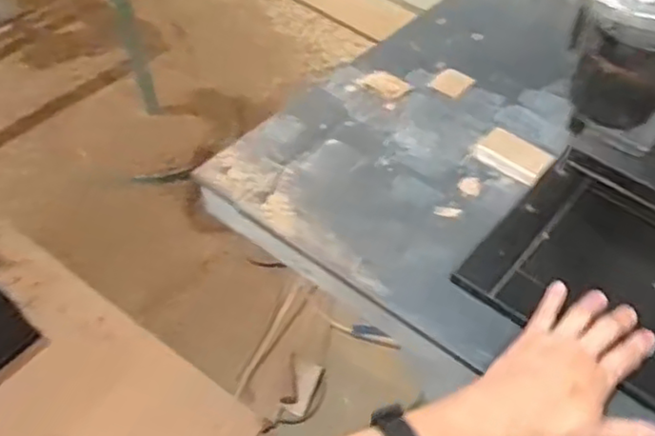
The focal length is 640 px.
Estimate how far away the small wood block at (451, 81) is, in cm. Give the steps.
Endpoints: (428, 86), (474, 79)
Physical span ≈ 5.3 cm
Span in pixels = √((474 − 428)² + (86 − 79)²) = 47 px
Distance from the camera = focal length × physical span / span in pixels = 640 × 5.3 / 47 = 72.2 cm
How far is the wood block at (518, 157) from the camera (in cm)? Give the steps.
Endpoints: (480, 138), (544, 172)
Physical span ≈ 7.3 cm
Span in pixels = √((544 − 480)² + (172 − 138)²) = 72 px
Distance from the camera = focal length × physical span / span in pixels = 640 × 7.3 / 72 = 64.9 cm
